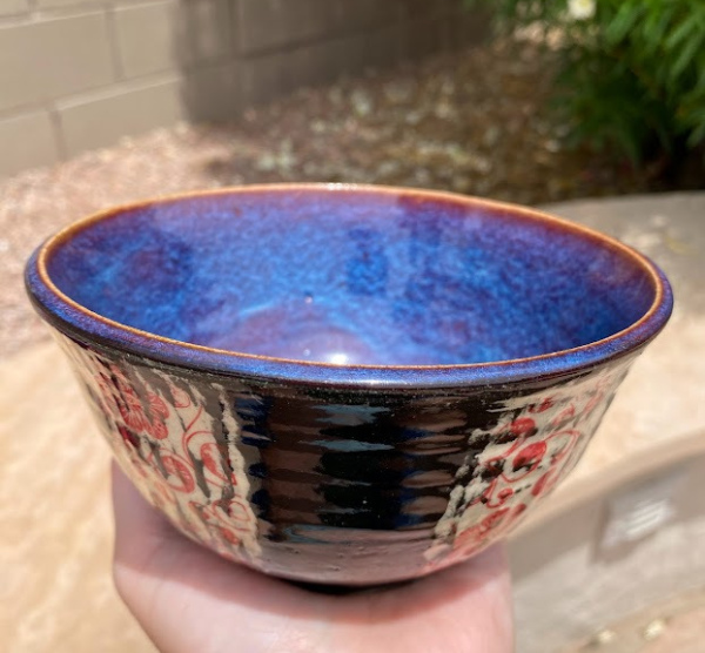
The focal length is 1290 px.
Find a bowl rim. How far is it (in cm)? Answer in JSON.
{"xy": [330, 371], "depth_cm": 27.8}
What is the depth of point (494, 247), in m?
0.411
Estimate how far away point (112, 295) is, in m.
0.382
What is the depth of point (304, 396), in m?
0.280
